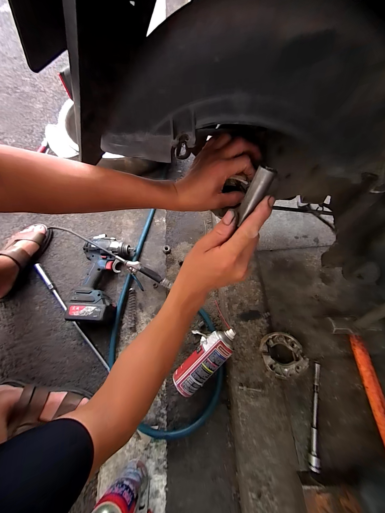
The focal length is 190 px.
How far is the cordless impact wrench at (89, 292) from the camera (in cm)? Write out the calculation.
Edge pixels: (112, 237), (85, 322)
Real span across the view ~ 26.8 cm
Span in the image = sqrt((112 - 85)**2 + (322 - 237)**2) = 89 px
Distance from the camera = focal length * real span / span in the image = 190 * 26.8 / 89 = 57.2 cm
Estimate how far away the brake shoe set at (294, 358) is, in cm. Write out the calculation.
Edge pixels: (263, 359), (309, 359)
Real span across the view ~ 11.4 cm
Span in the image = 309 - 263 = 46 px
Distance from the camera = focal length * real span / span in the image = 190 * 11.4 / 46 = 47.1 cm
